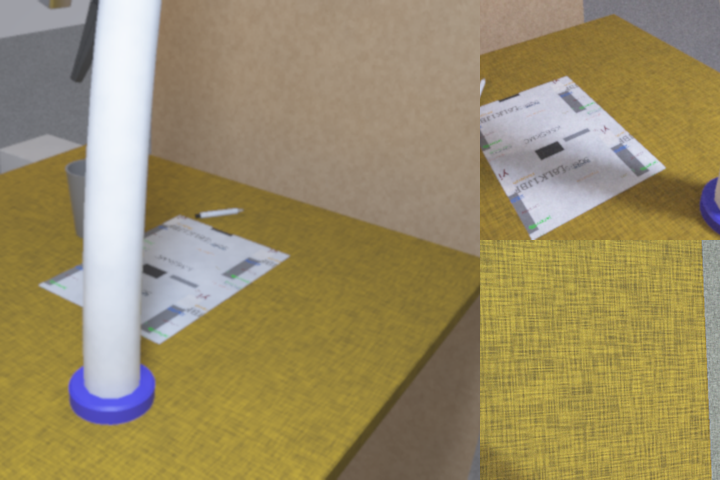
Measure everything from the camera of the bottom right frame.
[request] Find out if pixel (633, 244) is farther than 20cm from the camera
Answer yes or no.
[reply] Yes.
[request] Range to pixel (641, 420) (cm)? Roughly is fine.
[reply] 37cm.
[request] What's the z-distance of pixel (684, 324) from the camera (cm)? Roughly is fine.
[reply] 39cm.
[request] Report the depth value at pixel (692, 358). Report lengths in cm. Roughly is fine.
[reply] 39cm.
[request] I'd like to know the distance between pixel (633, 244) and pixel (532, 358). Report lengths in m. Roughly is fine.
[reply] 0.14m.
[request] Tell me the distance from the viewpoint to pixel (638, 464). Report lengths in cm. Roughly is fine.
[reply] 36cm.
